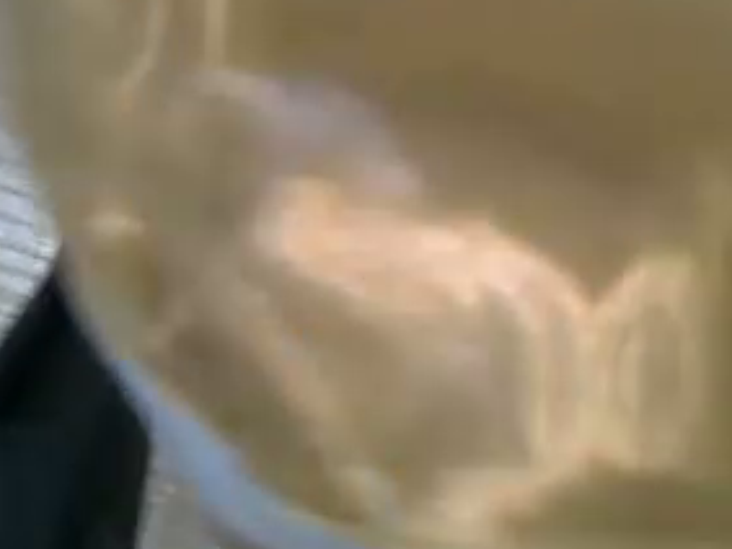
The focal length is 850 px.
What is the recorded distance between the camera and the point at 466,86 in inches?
7.38

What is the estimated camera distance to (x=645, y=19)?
19.5 cm

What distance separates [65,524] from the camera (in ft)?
0.248

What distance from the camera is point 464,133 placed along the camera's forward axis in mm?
180

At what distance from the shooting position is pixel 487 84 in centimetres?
18.8

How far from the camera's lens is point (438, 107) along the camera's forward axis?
18.4cm

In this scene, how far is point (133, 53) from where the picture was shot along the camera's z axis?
0.626 ft
